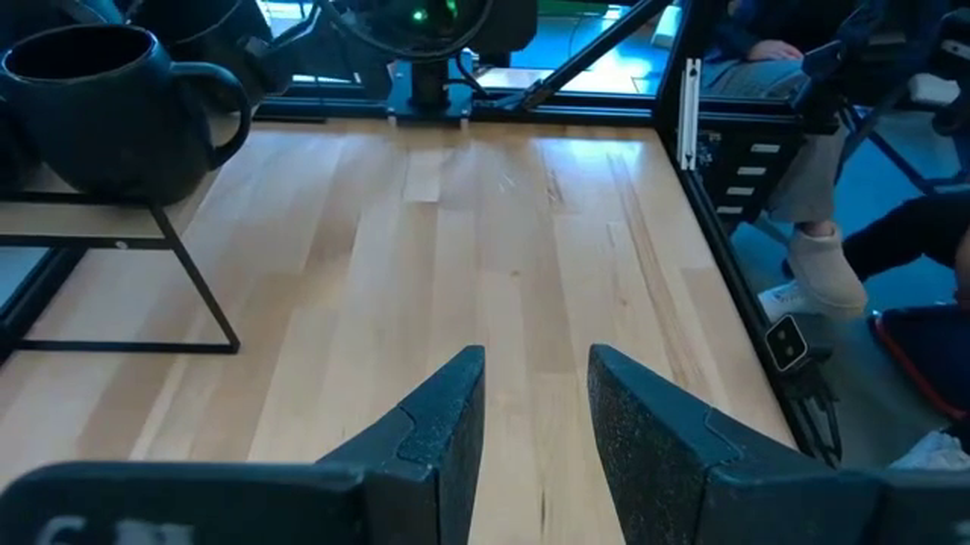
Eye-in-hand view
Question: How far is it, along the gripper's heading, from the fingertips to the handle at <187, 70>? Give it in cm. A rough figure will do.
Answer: The handle at <187, 70> is 27 cm ahead.

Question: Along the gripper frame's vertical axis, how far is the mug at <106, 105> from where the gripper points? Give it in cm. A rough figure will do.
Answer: The TCP, moving up or down in the gripper frame to center on the mug at <106, 105>, needs to go 5 cm up.

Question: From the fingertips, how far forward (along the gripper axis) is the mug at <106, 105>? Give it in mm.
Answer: It's 223 mm.

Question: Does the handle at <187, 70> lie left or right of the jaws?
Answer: Should be left.

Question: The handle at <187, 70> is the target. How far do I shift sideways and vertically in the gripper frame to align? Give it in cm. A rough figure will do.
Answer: Go 22 cm to the left and 8 cm up.

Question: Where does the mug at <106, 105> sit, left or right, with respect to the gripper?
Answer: Left, I think.

